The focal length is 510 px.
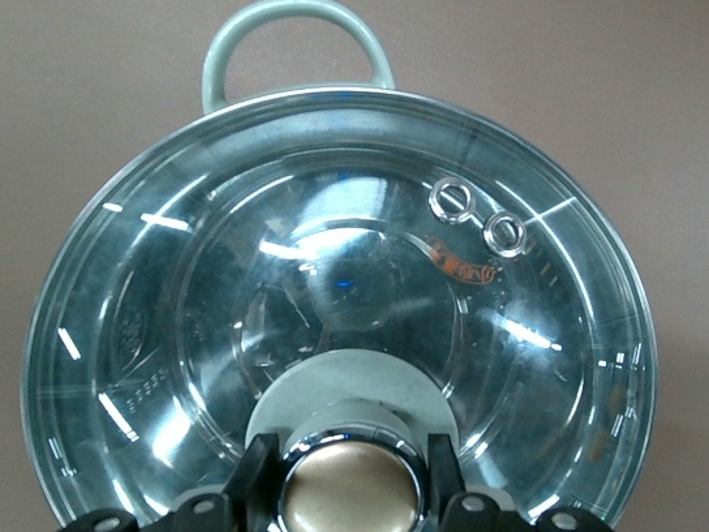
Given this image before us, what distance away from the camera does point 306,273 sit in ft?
0.651

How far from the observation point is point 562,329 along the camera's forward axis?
0.632ft

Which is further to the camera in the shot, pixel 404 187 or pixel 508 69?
pixel 508 69

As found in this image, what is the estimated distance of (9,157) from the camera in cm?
29.9

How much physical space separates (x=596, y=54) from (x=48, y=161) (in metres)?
0.326

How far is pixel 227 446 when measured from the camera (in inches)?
8.27

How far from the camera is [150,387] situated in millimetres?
208

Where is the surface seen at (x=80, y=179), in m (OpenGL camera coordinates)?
(-0.160, 0.050, -0.302)

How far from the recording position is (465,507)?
11.2 centimetres

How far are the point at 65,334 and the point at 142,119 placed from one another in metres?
0.151

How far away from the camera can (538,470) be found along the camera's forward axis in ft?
0.648

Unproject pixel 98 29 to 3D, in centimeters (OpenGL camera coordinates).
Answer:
(-14.1, 13.0, -28.5)

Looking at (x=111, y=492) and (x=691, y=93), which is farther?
(x=691, y=93)

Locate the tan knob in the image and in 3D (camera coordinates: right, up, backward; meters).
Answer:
(351, 506), at (-0.001, -0.065, -0.136)

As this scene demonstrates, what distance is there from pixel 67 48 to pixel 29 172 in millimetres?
74

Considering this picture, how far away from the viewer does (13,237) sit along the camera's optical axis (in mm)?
309

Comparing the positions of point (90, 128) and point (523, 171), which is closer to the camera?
point (523, 171)

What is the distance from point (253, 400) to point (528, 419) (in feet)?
0.369
